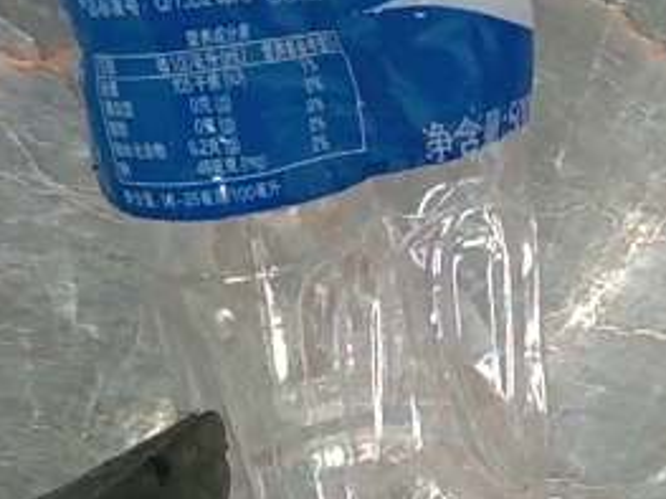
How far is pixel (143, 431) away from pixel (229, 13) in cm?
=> Best guess: 13.1 cm.
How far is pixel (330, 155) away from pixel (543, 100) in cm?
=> Best guess: 8.4 cm.
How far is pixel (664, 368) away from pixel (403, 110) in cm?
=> Best guess: 14.0 cm.
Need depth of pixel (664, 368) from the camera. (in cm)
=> 24.6 cm.
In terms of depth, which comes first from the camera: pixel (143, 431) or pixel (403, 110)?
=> Going with pixel (403, 110).
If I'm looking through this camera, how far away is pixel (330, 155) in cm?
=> I'd estimate 13.4 cm.
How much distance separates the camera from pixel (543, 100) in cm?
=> 20.3 cm.
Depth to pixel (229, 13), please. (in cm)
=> 12.5 cm or so.
